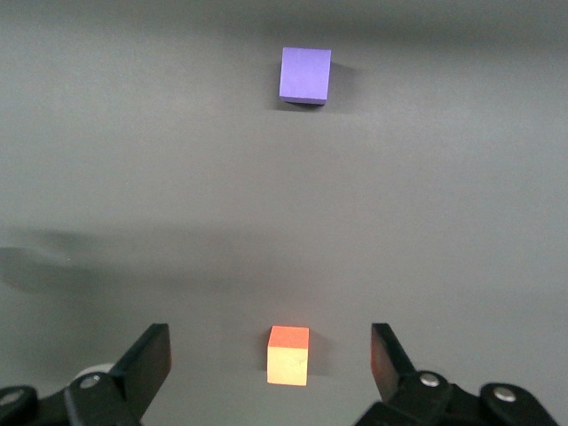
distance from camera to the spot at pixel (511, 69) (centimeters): 46.7
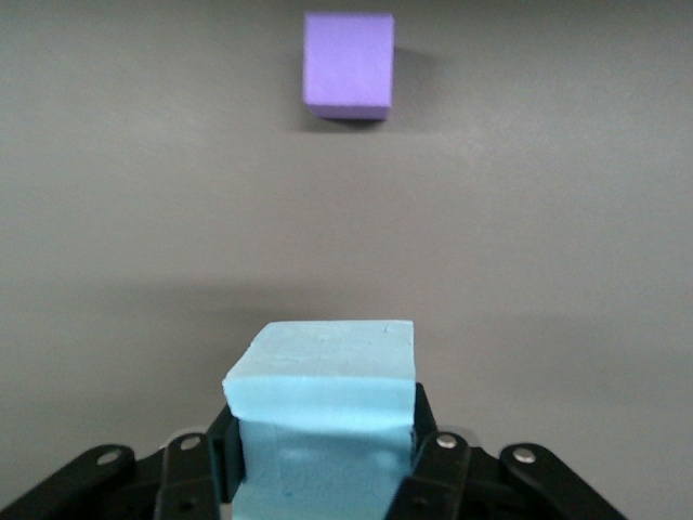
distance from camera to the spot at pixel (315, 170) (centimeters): 36.6
